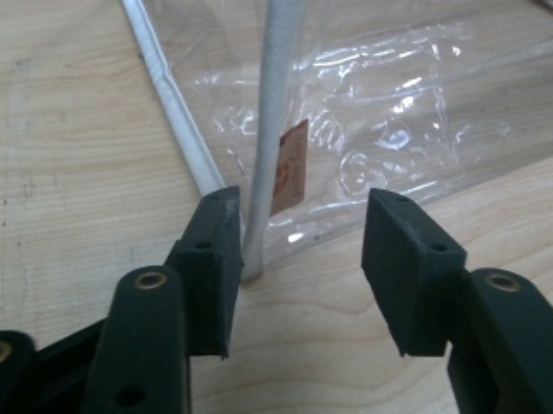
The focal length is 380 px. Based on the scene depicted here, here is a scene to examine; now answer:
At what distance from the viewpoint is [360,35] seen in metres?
0.215

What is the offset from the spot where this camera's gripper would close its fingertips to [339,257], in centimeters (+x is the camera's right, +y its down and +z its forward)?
(1.8, 1.3, 3.6)

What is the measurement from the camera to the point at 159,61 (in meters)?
0.196

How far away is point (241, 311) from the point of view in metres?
0.138

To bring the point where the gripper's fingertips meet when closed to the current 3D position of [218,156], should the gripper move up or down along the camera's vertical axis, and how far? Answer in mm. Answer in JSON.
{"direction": "up", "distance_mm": 31}

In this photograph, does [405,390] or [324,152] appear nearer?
[405,390]

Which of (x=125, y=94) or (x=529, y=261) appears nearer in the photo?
(x=529, y=261)

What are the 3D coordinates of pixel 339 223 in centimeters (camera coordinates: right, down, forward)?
(2.6, 0.7, 15.7)

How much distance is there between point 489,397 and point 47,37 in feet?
0.832

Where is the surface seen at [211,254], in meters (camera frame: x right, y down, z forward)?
(-0.013, 0.009, 0.075)

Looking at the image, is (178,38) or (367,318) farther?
(178,38)

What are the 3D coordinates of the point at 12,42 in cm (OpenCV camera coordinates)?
(-14.7, -9.2, 20.5)

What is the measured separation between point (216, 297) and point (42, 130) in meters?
0.151

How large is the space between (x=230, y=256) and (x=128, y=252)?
3.02 inches

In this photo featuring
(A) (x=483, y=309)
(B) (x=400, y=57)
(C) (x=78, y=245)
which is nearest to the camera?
(A) (x=483, y=309)

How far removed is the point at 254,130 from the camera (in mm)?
180

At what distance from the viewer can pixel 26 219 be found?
15.3cm

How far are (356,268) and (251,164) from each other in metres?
0.065

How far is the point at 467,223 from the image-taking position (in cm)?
15.9

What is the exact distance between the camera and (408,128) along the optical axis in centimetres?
18.3

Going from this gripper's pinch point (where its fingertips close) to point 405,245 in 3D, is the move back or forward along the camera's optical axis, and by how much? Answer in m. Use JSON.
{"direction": "back", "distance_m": 0.032}

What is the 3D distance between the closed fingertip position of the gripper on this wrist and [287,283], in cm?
3.8

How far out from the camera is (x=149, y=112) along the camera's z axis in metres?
0.183

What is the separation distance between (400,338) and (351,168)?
0.099 m

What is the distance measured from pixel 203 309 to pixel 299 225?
8.4 centimetres

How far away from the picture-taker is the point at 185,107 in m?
0.179

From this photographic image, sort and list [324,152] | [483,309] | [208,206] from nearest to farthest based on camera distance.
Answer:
[483,309] < [208,206] < [324,152]
